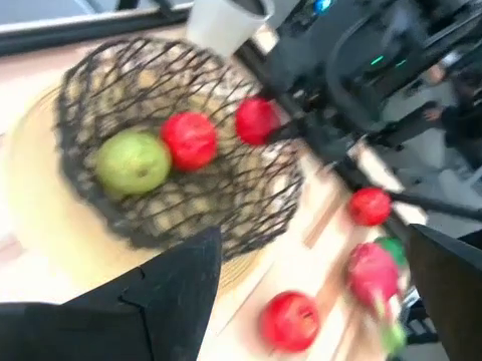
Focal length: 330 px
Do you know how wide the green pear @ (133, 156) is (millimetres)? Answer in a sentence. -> From the image, the width of the green pear @ (133, 156) is estimated at 85mm.
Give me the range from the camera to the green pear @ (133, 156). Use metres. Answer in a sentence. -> The green pear @ (133, 156) has a depth from the camera of 0.366m.
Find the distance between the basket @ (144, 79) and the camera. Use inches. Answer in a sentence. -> The camera is separated from the basket @ (144, 79) by 18.2in.
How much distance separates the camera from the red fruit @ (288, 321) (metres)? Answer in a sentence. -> The distance between the lens and the red fruit @ (288, 321) is 0.418m.
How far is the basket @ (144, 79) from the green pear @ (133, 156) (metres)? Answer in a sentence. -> In the real scene, the basket @ (144, 79) and the green pear @ (133, 156) are separated by 0.156m, point to point.
